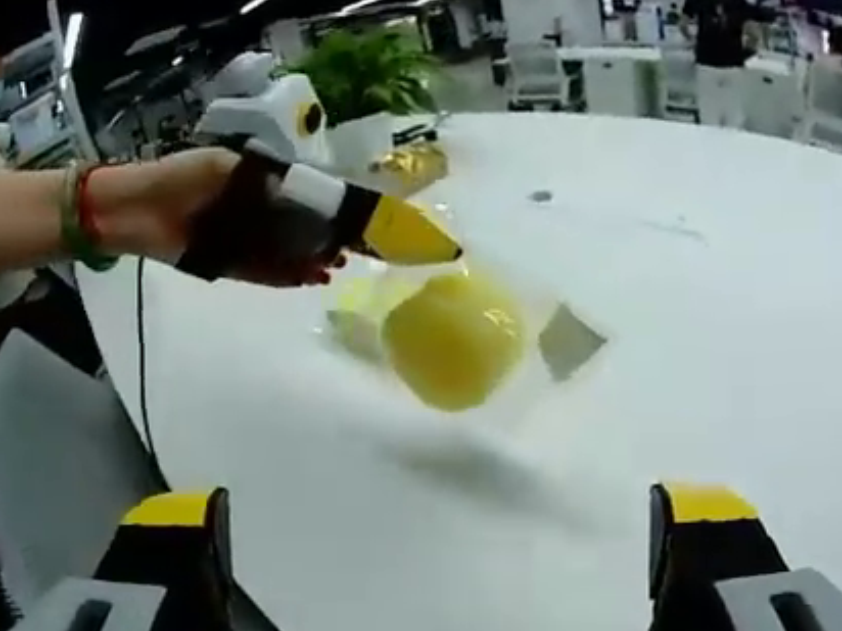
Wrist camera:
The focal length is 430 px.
(1) A robot must reject the incorrect claim about distance to the camera. Which does it reject: the potted plant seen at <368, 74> is nearer or the rounded yellow silicone block seen at <456, 340> is nearer?
Solution: the potted plant is nearer
(2) Making a collage where they overlap and the real depth order is kept, which of the rounded yellow silicone block seen at <456, 340> or the potted plant goes behind?
Solution: the potted plant
